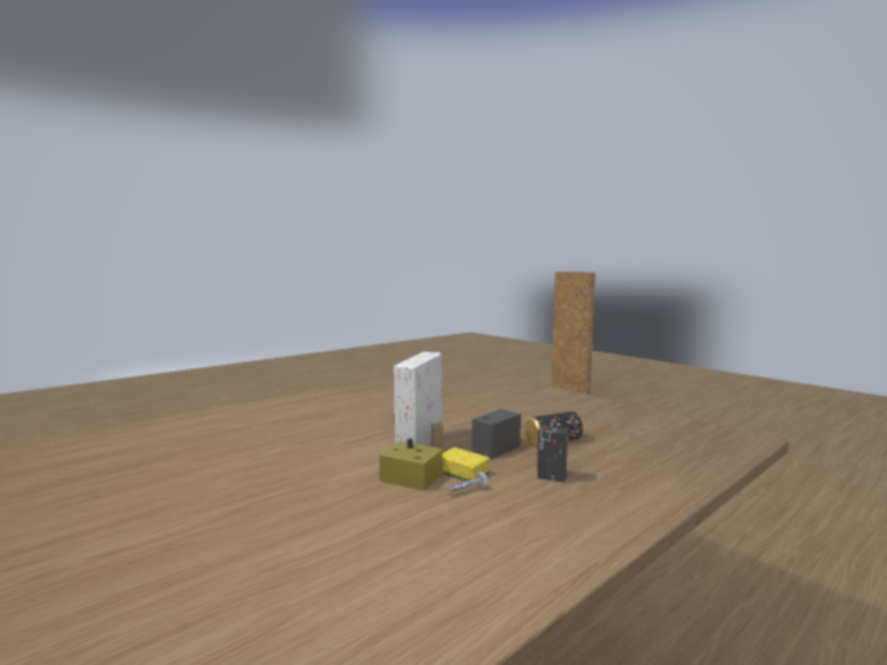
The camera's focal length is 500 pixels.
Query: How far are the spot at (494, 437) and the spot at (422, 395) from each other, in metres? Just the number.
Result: 0.176
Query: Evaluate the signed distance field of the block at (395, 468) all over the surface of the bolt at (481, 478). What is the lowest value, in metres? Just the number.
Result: 0.044
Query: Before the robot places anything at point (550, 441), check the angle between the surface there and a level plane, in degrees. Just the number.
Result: 90
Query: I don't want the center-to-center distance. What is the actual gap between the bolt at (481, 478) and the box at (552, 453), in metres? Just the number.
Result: 0.109
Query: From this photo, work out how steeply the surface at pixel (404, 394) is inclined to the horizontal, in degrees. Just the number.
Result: 90
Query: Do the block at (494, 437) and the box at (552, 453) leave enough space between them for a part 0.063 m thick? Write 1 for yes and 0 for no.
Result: 1
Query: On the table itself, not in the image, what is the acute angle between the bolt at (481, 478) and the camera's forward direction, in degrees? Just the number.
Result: 61
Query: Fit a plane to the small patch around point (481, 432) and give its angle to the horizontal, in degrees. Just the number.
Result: 90
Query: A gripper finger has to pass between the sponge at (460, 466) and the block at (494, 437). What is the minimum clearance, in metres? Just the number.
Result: 0.061
